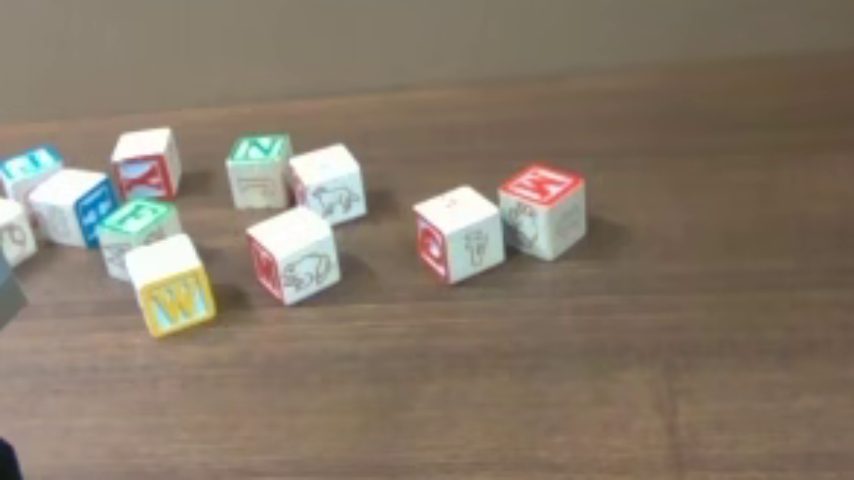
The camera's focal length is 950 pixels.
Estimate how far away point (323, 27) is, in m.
0.63
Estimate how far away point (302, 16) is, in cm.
62.4
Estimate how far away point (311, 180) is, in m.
0.48
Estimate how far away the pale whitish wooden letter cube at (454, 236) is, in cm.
44.7
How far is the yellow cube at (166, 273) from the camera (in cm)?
42.1
